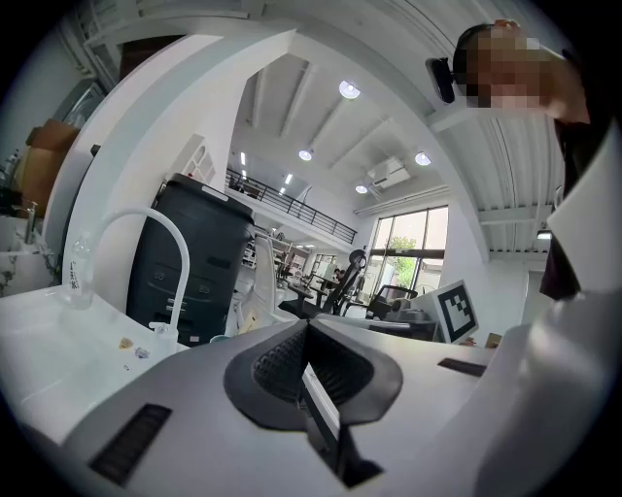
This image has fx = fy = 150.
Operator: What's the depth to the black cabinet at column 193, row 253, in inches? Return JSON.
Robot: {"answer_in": 23.2}
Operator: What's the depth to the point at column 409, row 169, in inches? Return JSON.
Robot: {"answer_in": 165.9}
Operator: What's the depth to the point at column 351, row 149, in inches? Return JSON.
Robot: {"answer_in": 176.9}
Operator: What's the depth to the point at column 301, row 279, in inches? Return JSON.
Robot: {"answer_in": 231.4}
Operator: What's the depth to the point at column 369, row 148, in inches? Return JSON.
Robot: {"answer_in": 166.7}
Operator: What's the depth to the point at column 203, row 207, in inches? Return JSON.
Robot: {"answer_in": 23.5}
